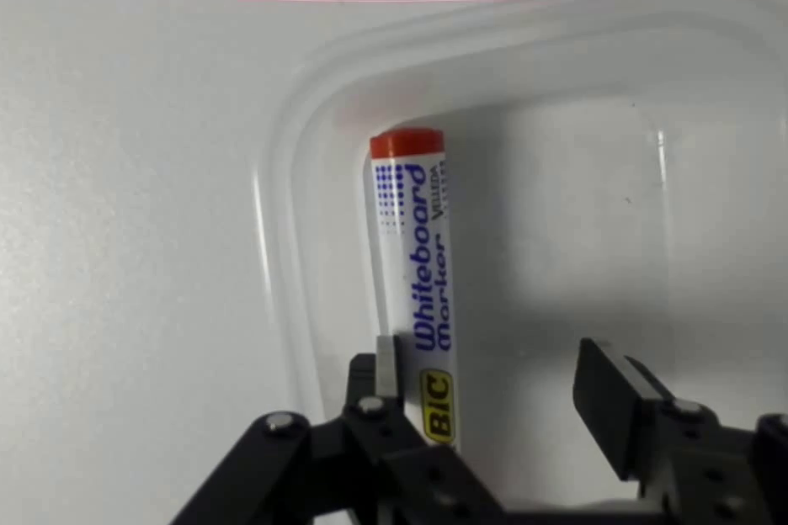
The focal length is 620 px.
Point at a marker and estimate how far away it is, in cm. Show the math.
Pixel: (406, 148)
Edge pixels: (385, 291), (451, 286)
Span in pixels = √((451 - 385)² + (291 - 286)²) = 66 px
Physical span ≈ 1.8 cm
Distance from the camera = focal length · physical span / span in pixels = 620 · 1.8 / 66 = 16.9 cm
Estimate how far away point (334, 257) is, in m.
0.18
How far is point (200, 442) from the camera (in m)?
0.20
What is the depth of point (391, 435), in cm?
11.7
